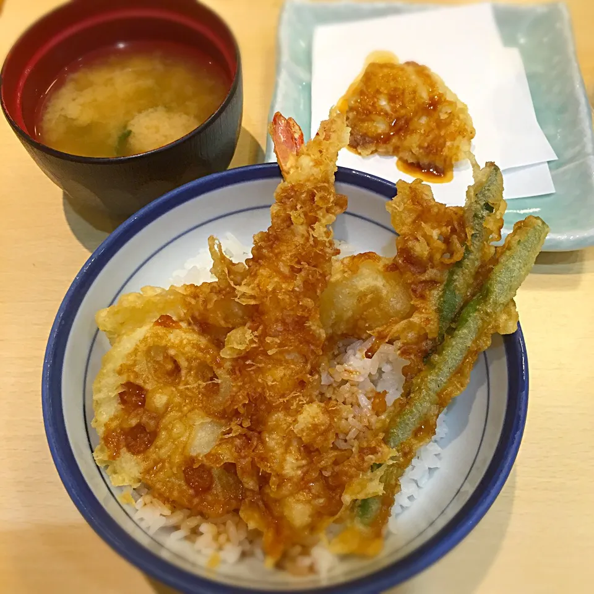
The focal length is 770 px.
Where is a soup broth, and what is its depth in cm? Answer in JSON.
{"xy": [130, 99], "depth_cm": 34.3}
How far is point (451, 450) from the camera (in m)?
0.289
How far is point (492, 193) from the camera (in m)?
0.290
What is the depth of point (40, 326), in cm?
33.3
